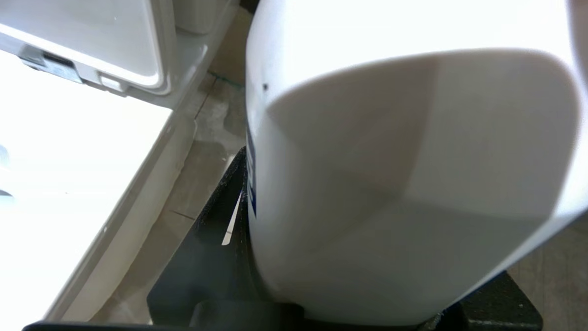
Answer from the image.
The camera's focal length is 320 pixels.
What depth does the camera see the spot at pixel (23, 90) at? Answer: About 0.306 metres.
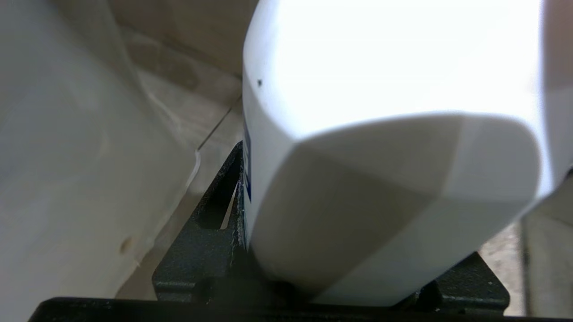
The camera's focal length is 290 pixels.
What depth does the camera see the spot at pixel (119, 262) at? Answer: About 0.271 metres.
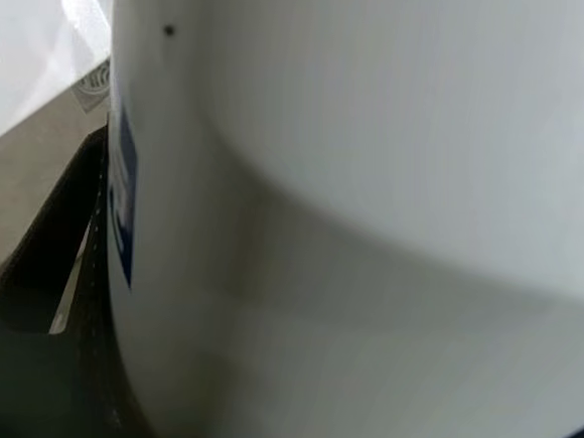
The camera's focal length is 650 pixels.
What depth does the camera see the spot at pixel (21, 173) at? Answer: About 0.744 metres.
